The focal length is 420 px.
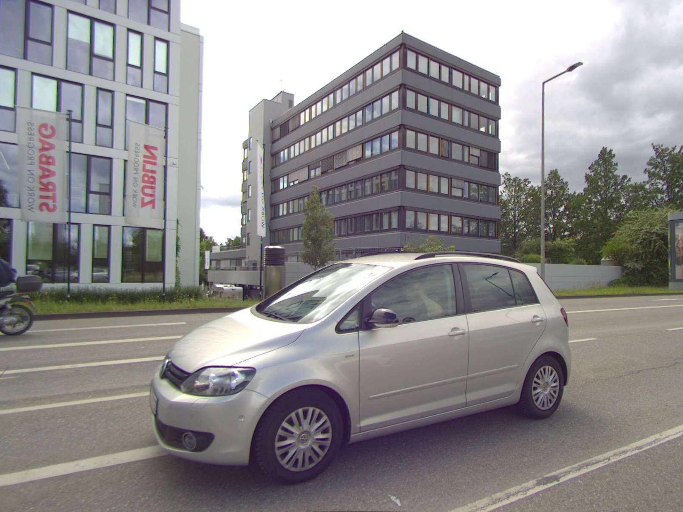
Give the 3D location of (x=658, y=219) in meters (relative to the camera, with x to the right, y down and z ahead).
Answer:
(23.43, -2.64, 30.02)

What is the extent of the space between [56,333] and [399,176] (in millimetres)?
30381

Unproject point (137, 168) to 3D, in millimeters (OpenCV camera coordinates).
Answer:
(-8299, -3430, 17576)

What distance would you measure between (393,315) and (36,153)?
1749 cm

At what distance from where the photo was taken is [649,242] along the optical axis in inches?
1175

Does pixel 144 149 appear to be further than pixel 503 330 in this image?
Yes

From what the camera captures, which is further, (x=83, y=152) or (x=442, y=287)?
(x=83, y=152)

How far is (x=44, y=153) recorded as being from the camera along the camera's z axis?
16.3 metres

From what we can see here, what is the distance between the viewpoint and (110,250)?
2310cm

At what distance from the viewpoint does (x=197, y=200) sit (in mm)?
31458

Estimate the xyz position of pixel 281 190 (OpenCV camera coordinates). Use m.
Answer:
(-7.59, -8.11, 54.30)

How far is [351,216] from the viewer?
44.3 metres

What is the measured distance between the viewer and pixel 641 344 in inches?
307

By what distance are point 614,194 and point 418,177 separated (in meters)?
29.5

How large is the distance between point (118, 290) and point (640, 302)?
954 inches

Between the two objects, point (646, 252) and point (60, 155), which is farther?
point (646, 252)

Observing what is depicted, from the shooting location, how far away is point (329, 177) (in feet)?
146

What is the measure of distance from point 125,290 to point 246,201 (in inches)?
1583

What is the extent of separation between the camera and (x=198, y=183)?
31.5 meters

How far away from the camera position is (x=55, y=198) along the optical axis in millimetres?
16447

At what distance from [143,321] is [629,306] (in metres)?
15.2

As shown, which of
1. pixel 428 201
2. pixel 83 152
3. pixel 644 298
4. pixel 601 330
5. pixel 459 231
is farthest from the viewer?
pixel 459 231

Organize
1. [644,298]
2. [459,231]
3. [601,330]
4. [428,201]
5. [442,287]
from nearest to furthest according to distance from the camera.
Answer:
[442,287] < [601,330] < [644,298] < [428,201] < [459,231]
